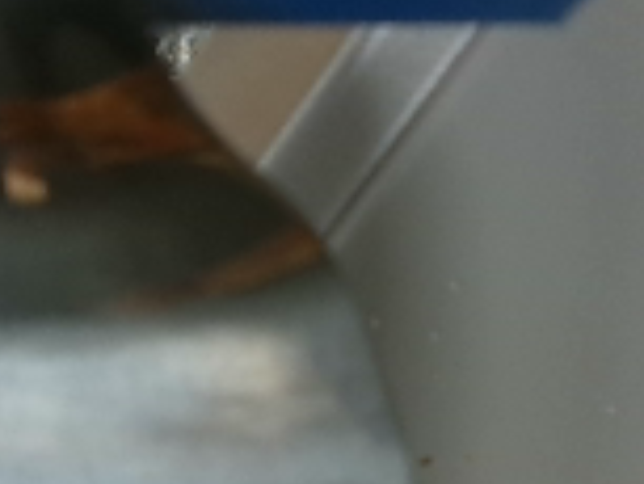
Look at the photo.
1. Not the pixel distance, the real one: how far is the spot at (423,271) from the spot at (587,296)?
1.7 centimetres
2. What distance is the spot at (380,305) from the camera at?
12.5 centimetres
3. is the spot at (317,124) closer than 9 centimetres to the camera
no
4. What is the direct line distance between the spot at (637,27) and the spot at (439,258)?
2.8 centimetres
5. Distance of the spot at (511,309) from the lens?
12.7 centimetres
